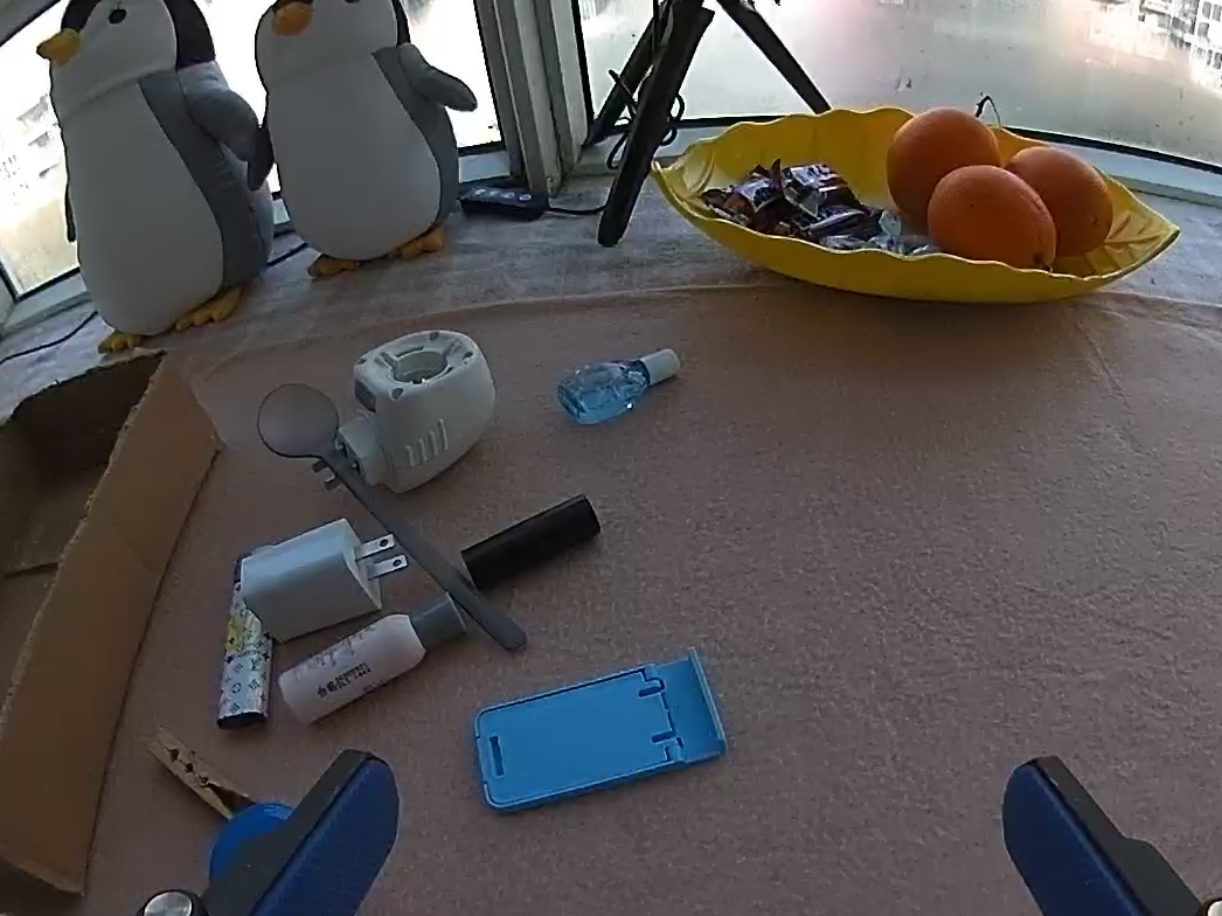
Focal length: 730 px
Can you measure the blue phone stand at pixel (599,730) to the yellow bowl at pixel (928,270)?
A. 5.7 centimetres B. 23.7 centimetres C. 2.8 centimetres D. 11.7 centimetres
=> B. 23.7 centimetres
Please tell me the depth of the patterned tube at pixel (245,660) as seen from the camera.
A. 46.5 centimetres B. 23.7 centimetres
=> B. 23.7 centimetres
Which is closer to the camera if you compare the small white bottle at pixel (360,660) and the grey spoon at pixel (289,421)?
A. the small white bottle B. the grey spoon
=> A. the small white bottle
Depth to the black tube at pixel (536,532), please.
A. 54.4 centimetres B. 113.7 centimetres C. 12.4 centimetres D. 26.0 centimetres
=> D. 26.0 centimetres
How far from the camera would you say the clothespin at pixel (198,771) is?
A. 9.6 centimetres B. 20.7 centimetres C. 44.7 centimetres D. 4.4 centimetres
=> B. 20.7 centimetres
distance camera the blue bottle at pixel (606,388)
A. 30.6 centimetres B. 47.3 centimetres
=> A. 30.6 centimetres
